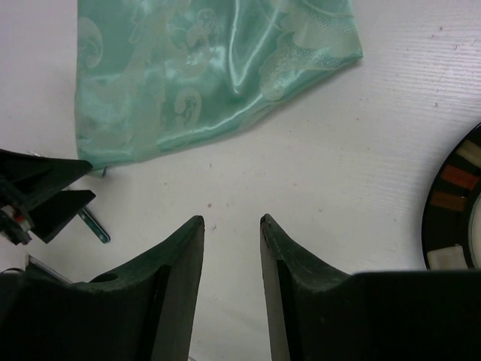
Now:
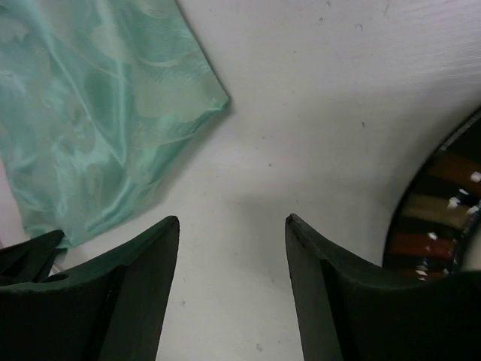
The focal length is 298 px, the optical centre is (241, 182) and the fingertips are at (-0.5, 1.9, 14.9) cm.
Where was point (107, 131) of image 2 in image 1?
[238, 58]
